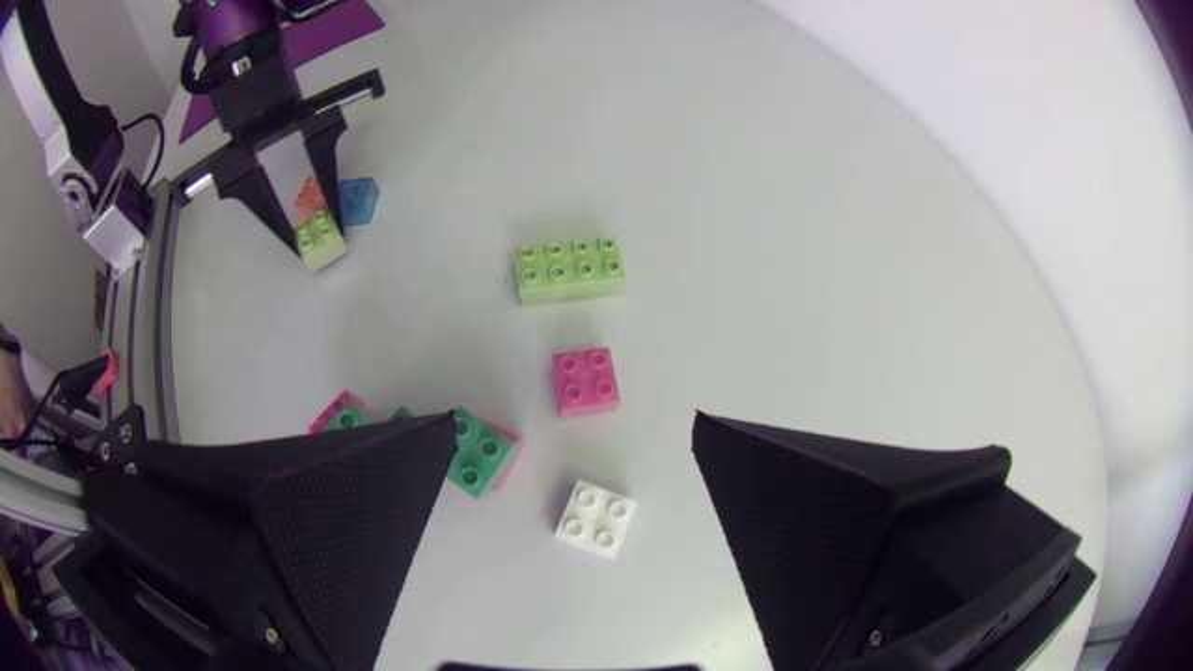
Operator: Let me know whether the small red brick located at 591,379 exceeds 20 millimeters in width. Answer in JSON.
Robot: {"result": true}
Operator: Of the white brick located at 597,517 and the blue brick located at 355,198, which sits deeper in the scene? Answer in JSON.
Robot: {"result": "blue brick"}
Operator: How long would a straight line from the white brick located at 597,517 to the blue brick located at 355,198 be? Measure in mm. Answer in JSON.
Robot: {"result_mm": 263}
